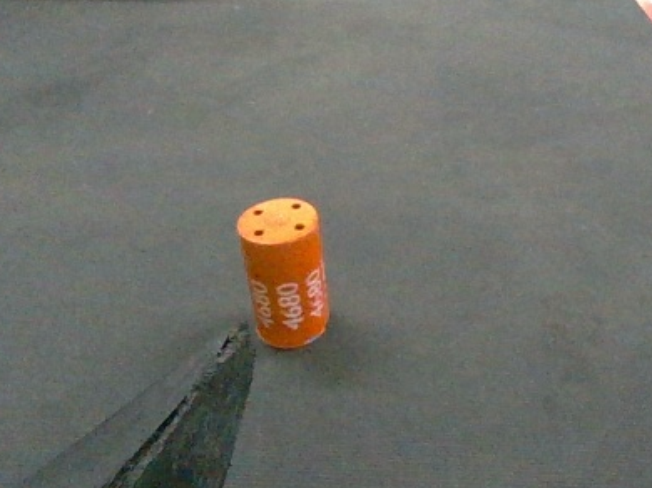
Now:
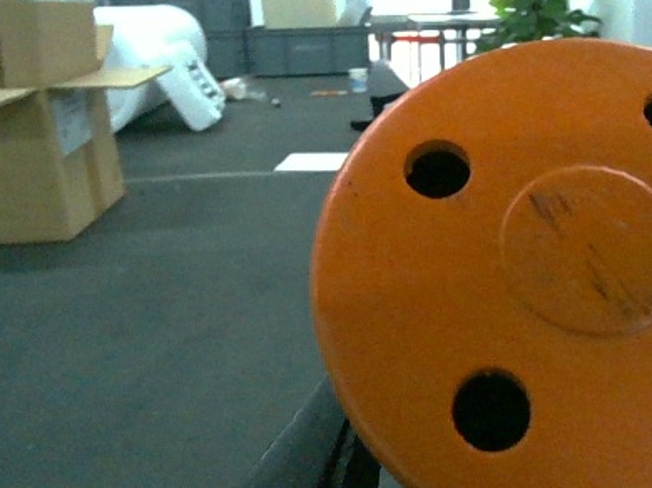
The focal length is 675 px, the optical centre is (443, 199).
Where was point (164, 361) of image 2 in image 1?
[265, 72]
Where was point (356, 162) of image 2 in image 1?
moved
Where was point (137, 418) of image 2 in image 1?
[237, 105]
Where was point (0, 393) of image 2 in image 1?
[129, 77]
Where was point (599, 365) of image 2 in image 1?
out of view
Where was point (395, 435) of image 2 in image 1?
moved
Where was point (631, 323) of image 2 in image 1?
out of view
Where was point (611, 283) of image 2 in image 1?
out of view
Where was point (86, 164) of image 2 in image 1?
out of view
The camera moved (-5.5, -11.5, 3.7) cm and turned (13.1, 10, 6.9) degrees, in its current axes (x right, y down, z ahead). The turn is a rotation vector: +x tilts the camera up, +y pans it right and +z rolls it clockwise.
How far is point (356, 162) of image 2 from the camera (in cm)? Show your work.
Match in image 1: it moved, so can't triangulate
Depth ≈ 7.5 cm
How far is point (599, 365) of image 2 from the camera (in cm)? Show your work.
Match in image 1: out of view, so can't triangulate
Depth ≈ 7.2 cm
